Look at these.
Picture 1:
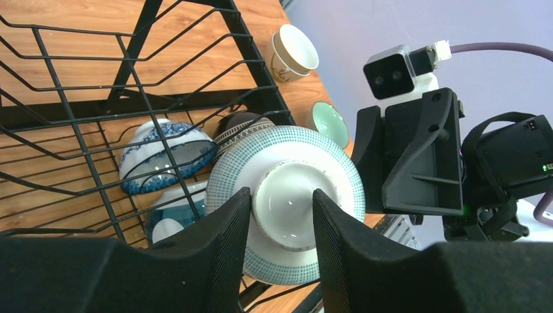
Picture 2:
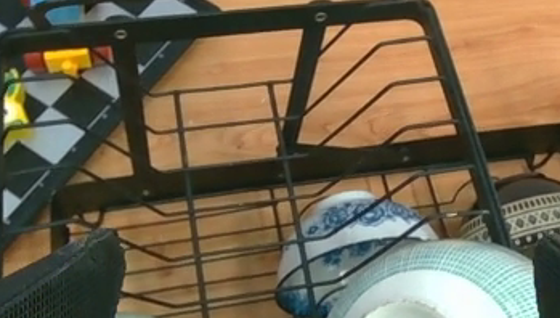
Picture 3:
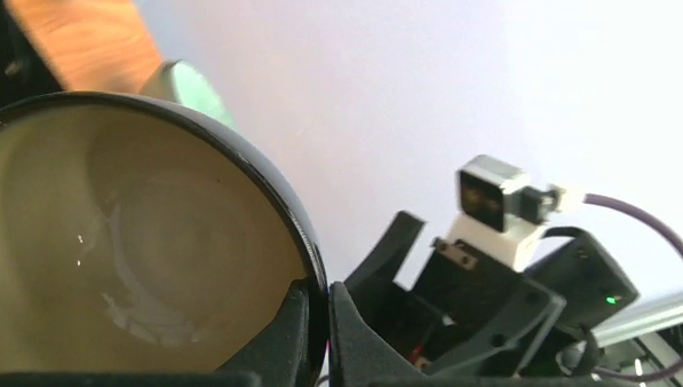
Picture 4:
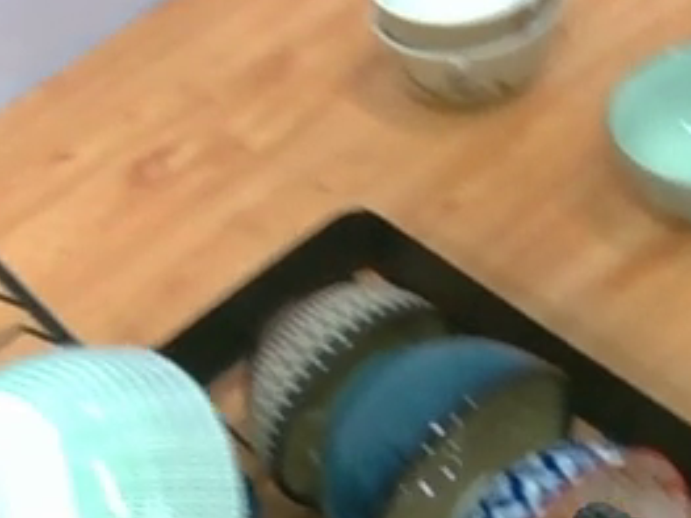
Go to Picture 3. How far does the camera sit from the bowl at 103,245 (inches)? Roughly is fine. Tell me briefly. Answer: Roughly 7 inches from the viewpoint.
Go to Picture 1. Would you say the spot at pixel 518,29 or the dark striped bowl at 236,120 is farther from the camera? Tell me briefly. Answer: The spot at pixel 518,29, I'd say.
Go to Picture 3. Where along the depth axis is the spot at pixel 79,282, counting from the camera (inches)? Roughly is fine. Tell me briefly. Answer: About 7 inches.
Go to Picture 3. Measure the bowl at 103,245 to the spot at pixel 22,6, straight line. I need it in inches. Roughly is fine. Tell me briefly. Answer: About 12 inches apart.
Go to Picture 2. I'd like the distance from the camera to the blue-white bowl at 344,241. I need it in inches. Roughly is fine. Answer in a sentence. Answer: The camera is 16 inches from the blue-white bowl at 344,241.
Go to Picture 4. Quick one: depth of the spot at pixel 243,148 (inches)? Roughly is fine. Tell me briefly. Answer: Approximately 30 inches.
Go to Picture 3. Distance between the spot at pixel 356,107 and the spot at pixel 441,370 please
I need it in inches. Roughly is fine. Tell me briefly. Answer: Estimated: 19 inches.
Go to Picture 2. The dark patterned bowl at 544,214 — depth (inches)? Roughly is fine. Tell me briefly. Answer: Maybe 18 inches.
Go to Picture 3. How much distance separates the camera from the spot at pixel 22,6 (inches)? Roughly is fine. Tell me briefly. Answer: 15 inches.
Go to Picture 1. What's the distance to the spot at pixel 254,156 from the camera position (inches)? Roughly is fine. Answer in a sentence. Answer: I'd estimate 6 inches.
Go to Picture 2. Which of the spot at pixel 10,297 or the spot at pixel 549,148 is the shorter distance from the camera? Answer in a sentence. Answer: The spot at pixel 10,297 is closest.
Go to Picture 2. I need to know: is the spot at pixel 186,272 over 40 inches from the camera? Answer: no
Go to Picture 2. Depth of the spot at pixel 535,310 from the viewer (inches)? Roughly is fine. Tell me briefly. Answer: Estimated at 10 inches.
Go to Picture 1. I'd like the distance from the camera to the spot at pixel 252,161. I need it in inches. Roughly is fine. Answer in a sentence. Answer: It's about 6 inches away.
